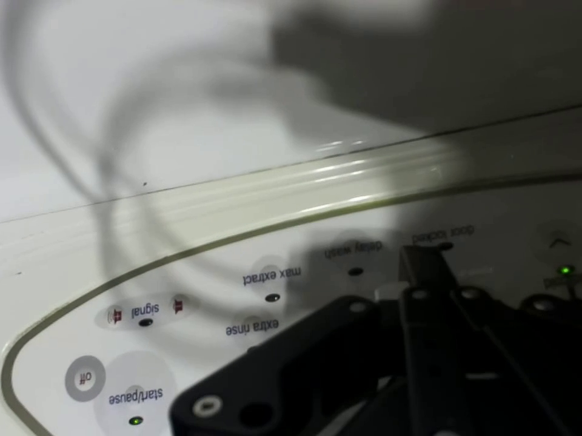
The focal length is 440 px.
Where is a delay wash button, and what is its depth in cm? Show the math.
Location: (85, 376)
Edges: (85, 355), (85, 401)
Span in pixels = 401 − 355 = 46 px
Actual span ≈ 1.9 cm
Depth = focal length × actual span ÷ span in pixels = 440 × 1.9 ÷ 46 = 18.2 cm
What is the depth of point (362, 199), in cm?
18.8
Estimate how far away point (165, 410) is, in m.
0.18
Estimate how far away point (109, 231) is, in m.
0.20
